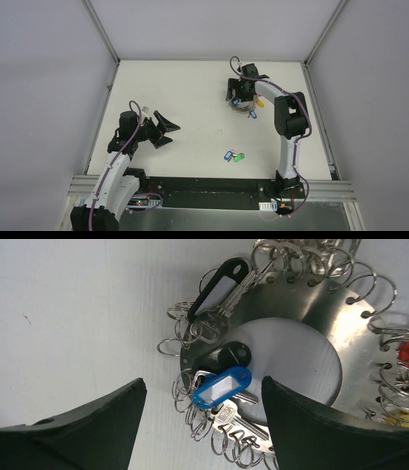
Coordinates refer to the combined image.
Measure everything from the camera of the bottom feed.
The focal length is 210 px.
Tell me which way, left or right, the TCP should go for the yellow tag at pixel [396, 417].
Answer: Relative to the gripper, the yellow tag at pixel [396, 417] is on the right.
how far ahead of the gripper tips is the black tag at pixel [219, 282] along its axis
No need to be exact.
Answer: Only counting the approach direction, the black tag at pixel [219, 282] is forward of the fingertip plane by 3 centimetres.
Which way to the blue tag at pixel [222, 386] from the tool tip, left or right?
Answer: With respect to the fingers, the blue tag at pixel [222, 386] is located on the right.
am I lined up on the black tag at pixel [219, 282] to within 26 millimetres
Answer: no
